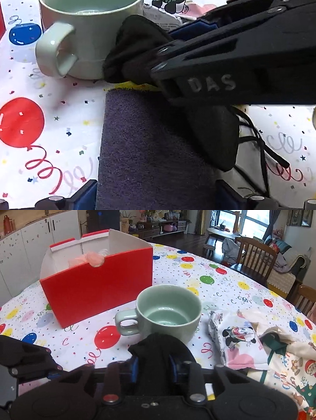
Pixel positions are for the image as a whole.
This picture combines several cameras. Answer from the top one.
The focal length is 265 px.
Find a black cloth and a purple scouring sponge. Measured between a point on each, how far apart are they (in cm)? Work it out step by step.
Black cloth: pixel (138, 36), depth: about 15.7 cm
Purple scouring sponge: pixel (152, 155), depth: about 14.6 cm
Difference in the image plane: about 7.2 cm
Depth difference = 15.7 - 14.6 = 1.1 cm
Straight-line distance = sqrt(difference in the image plane^2 + depth difference^2) = sqrt(7.2^2 + 1.1^2) = 7.3 cm
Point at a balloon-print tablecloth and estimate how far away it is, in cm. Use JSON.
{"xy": [25, 169], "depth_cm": 16.7}
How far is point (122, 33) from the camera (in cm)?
16.9
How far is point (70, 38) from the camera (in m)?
0.172
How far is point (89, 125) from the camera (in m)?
0.198
